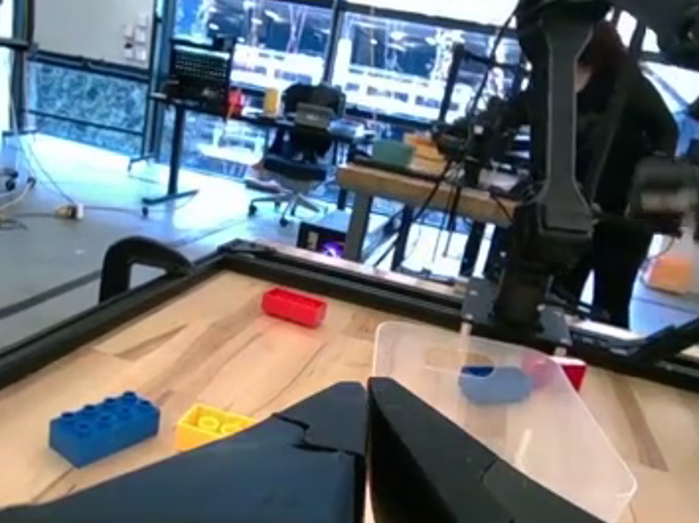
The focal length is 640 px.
### Which piece, left or right, would the yellow block at (200, 419) land in if the picture were sliced top to bottom at a point between the yellow block at (200, 419) and the blue block at (93, 431)?
right

### If the arm must grab whichever item is horizontally nearer the left edge of the image, which does it take, the blue block at (93, 431) or the yellow block at (200, 419)?
the blue block

